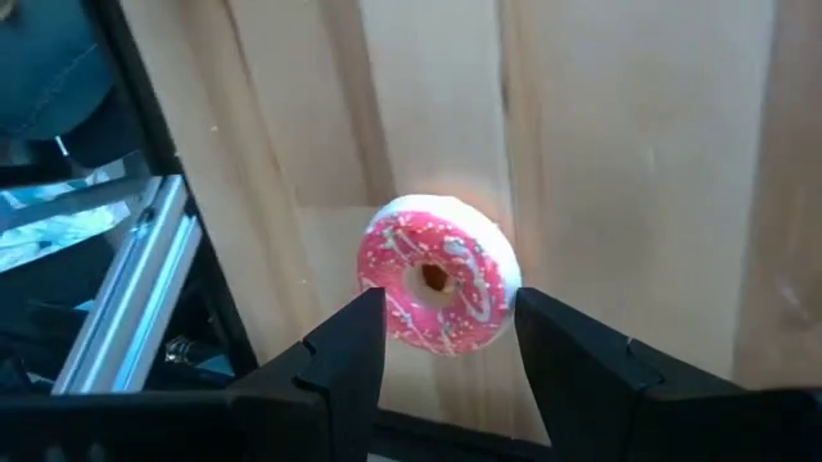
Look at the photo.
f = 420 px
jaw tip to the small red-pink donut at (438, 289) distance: 1.2 cm
